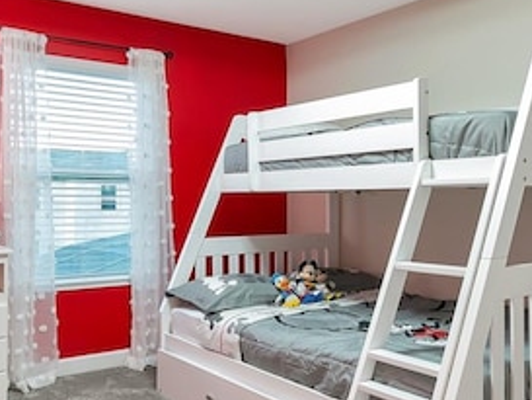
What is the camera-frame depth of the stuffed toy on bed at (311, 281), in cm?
337.5
